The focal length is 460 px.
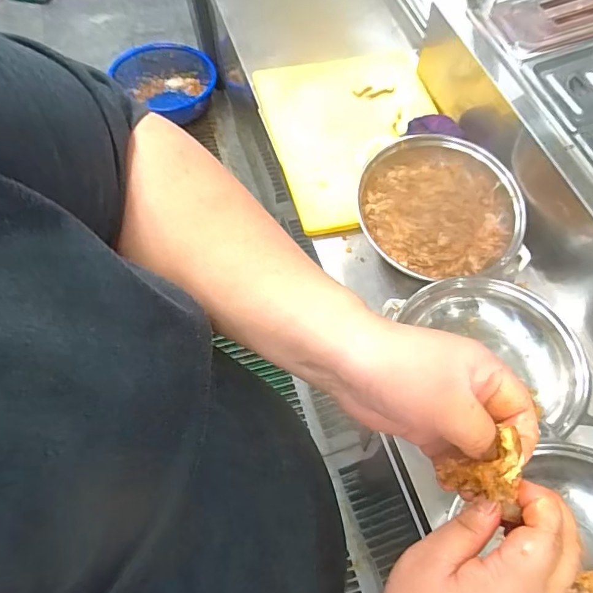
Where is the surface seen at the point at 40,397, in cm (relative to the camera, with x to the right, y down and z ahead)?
(-9.3, 3.8, 17.1)

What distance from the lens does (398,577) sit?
251 millimetres

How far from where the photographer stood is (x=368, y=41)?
1.213 meters

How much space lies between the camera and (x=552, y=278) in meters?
0.852

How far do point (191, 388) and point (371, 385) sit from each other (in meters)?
0.105

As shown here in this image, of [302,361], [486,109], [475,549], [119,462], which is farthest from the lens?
[486,109]

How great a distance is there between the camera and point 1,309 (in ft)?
0.564

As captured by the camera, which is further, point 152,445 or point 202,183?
point 202,183

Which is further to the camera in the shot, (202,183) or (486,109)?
(486,109)

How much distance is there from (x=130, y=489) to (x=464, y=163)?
33.45 inches

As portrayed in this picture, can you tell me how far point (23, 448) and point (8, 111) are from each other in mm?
157

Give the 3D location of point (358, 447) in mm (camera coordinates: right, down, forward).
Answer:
(201, 486, 1394)

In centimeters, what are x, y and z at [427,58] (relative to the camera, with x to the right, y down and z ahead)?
(31.1, -53.7, 114.0)

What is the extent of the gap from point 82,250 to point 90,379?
0.060 m

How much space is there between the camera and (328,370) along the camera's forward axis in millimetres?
292

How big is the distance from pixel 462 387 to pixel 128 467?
0.599 feet

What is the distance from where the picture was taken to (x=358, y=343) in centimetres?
27.8

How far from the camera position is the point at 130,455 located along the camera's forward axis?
19.3cm

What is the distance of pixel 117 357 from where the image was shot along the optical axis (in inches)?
7.89

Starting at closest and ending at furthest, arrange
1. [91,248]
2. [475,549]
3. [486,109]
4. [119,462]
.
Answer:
[119,462] < [91,248] < [475,549] < [486,109]

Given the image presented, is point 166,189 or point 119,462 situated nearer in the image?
point 119,462

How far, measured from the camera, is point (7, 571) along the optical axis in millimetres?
149

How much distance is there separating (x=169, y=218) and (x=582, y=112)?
0.763 meters
